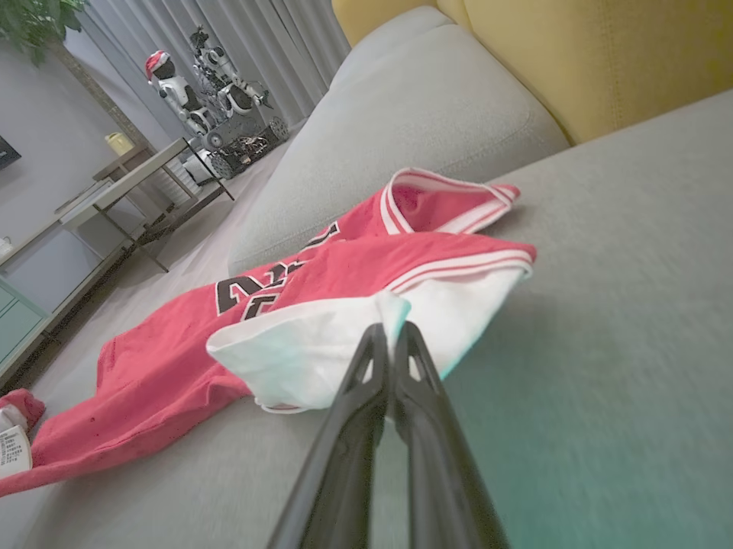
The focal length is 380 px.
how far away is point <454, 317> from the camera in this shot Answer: around 5.6 in
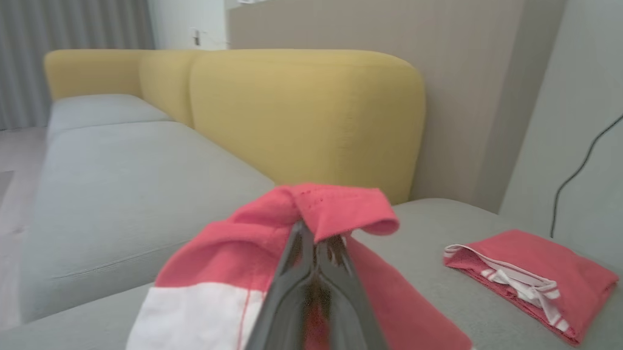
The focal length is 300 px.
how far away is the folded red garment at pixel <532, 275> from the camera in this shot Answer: around 14.4 in
